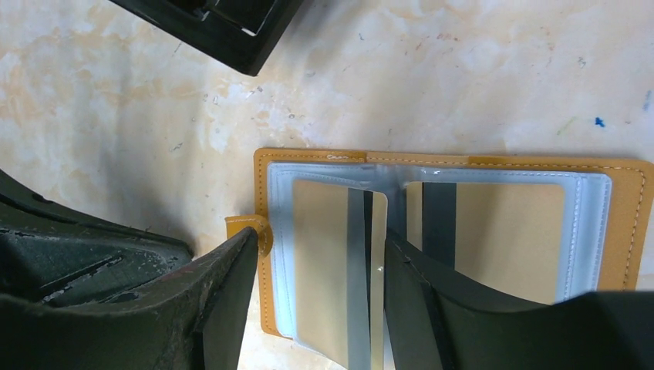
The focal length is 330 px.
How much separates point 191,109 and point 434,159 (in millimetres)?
133

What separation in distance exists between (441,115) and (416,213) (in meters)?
0.04

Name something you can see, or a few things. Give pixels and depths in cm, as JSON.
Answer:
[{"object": "desk", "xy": [478, 69], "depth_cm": 12.8}]

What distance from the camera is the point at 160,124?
196 mm

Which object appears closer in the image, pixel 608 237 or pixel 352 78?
pixel 608 237

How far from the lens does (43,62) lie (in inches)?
8.94

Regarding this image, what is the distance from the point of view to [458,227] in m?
0.13

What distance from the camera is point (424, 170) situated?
14.0 centimetres

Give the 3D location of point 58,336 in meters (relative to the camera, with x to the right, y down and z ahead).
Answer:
(-0.033, 0.018, 0.041)

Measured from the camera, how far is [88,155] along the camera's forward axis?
0.23 m

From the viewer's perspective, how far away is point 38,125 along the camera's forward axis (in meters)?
0.24

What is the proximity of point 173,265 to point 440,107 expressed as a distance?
6.51 inches

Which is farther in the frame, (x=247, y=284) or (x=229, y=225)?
(x=229, y=225)

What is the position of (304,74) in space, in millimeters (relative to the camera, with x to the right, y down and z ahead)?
(-11, -53, 156)

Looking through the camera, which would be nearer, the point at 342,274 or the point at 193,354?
the point at 193,354

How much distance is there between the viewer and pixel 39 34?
0.22 meters

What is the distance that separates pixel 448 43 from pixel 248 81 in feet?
0.31

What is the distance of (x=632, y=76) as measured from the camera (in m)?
0.11
